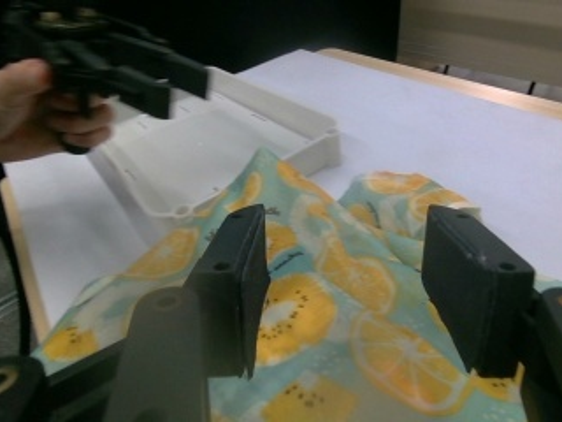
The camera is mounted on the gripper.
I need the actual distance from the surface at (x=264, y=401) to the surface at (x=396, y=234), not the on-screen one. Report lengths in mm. 143 millimeters
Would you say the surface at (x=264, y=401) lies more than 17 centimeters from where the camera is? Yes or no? no
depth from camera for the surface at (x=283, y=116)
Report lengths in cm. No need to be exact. 47 centimeters
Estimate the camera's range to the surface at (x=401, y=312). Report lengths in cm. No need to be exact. 18 centimeters
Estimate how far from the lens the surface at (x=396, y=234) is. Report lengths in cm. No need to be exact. 24 centimeters
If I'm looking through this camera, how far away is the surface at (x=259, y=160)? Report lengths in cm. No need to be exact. 26 centimeters
